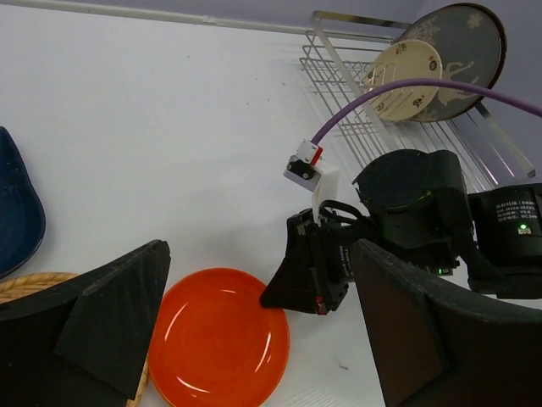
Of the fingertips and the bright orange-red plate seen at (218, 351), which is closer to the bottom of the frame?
the bright orange-red plate seen at (218, 351)
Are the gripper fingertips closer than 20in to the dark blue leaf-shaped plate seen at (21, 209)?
yes
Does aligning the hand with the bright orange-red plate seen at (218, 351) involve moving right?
no
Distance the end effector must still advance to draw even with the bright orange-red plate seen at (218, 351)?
2.3cm
